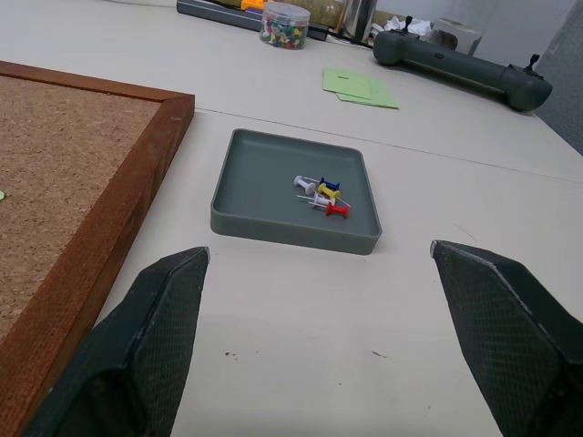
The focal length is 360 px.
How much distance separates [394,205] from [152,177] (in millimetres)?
151

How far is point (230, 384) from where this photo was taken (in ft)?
0.417

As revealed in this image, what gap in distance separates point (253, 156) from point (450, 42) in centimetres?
47.5

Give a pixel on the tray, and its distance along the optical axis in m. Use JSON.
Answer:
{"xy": [245, 190], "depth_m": 0.208}

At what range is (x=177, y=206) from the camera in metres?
0.192

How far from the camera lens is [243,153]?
0.774 feet

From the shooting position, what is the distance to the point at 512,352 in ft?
0.221

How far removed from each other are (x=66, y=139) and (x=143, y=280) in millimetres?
164

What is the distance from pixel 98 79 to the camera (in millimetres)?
254

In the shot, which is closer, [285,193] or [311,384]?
[311,384]

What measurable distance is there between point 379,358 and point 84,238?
131 millimetres

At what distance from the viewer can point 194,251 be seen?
0.093m

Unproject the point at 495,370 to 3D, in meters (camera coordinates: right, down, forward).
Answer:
(0.042, 0.031, 0.073)

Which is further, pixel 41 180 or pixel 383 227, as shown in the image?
pixel 383 227

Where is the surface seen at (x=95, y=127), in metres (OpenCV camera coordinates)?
(-0.115, -0.055, 0.211)

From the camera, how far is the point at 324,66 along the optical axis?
1.434ft

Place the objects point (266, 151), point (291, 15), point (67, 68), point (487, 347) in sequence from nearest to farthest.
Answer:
point (487, 347), point (266, 151), point (67, 68), point (291, 15)

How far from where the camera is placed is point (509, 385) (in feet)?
0.224
